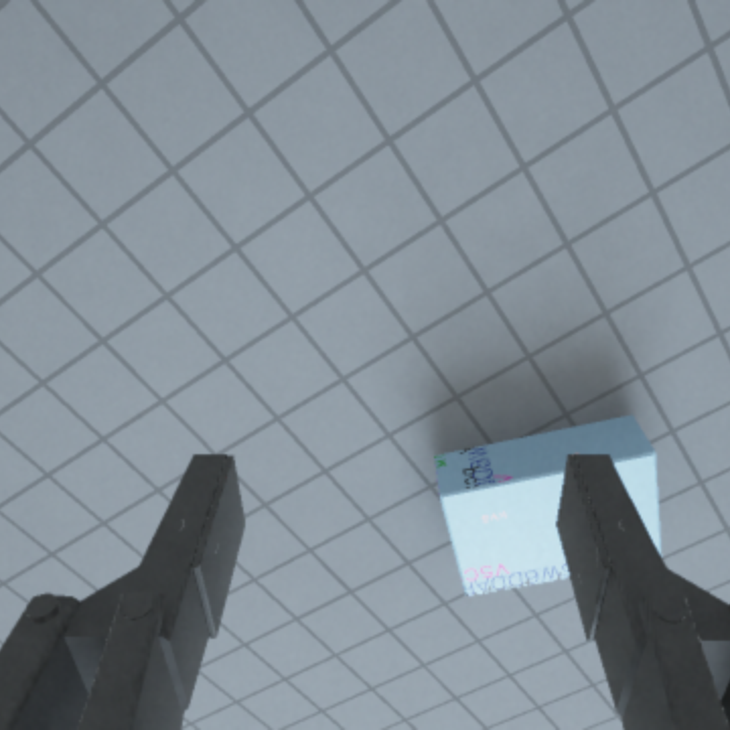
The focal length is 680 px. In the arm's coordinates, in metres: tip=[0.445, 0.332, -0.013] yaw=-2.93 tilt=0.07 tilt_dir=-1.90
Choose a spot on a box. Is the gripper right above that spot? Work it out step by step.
Box: at (524, 499)
Going straight down, the gripper lands at: (389, 337)
Offset right in the picture ~ 0.041 m
Offset up in the picture ~ -0.047 m
Picture right, in the arm's axes = (cos(yaw), sin(yaw)) = (cos(-2.93), sin(-2.93)) = (-0.978, -0.210)
Picture up, in the arm's axes = (-sin(yaw), cos(yaw)) = (0.210, -0.978)
Move = offset right * picture right + offset up * picture up = 0.041 * (-0.978, -0.210) + (-0.047) * (0.210, -0.978) = (-0.050, 0.037) m
Goal = tip + move = (0.445, 0.332) + (-0.050, 0.037) = (0.395, 0.369) m
Length of the move = sqrt((-0.050)**2 + 0.037**2) = 0.062 m
Lined up (within 0.02 m)? 0.062 >= 0.02, so no
